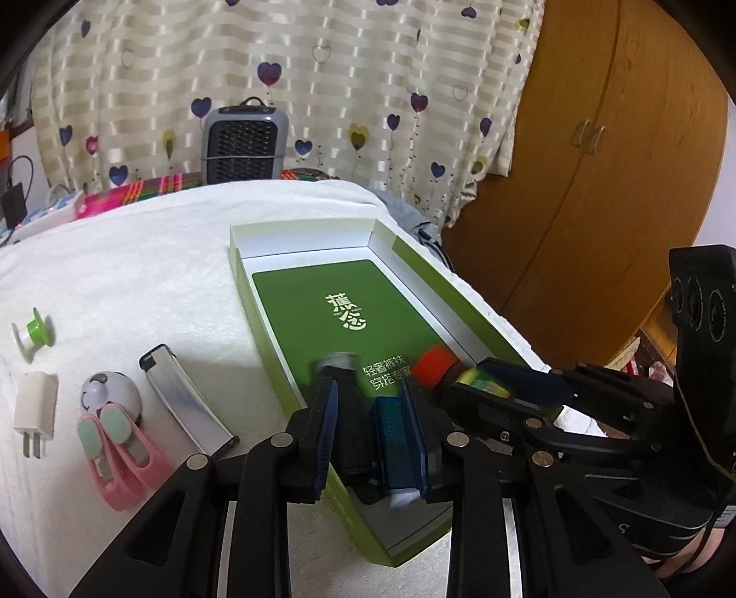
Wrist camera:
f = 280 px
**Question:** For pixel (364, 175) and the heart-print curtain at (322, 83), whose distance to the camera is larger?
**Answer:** Pixel (364, 175), I'd say.

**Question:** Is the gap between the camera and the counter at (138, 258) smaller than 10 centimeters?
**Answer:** no

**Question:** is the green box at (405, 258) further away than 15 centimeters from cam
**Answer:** yes

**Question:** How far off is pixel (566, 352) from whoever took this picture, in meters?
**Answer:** Roughly 0.717 meters from the viewpoint.

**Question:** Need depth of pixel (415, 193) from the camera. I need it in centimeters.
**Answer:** Approximately 88.5 centimeters.

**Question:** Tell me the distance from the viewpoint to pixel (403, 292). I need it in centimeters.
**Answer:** Looks like 25.2 centimeters.

